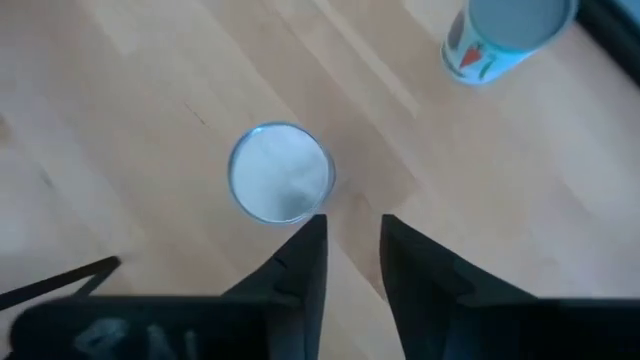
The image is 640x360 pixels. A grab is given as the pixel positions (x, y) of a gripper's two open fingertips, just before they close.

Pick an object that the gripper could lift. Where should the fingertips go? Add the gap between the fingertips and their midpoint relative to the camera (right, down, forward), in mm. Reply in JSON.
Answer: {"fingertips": [[282, 233], [290, 116]], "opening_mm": 87, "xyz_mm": [-24, -3, 240]}

